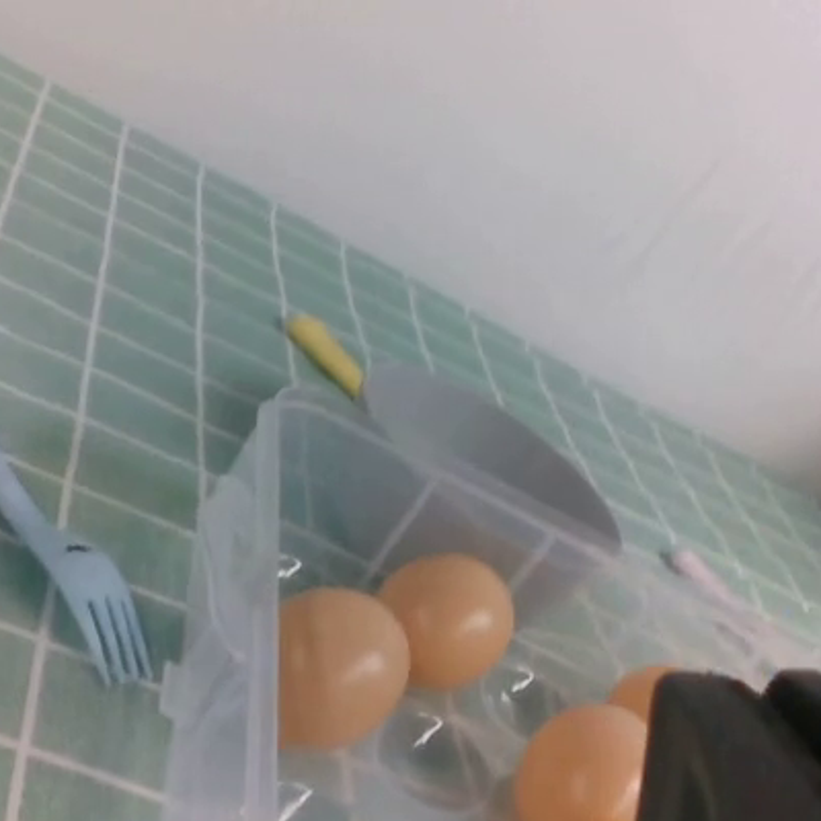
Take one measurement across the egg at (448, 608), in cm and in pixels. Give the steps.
Actual size: about 4.2 cm
Edge pixels: (429, 556), (475, 677)
Size in pixels = sqrt((475 - 429)^2 + (677 - 556)^2) = 129 px
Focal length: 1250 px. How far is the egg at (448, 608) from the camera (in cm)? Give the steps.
Depth = focal length * actual size / size in pixels = 1250 * 4.2 / 129 = 40.7 cm
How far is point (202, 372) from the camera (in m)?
0.530
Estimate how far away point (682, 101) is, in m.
0.745
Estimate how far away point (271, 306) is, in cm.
63.8
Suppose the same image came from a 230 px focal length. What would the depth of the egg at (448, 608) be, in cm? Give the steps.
Depth = focal length * actual size / size in pixels = 230 * 4.2 / 129 = 7.5 cm
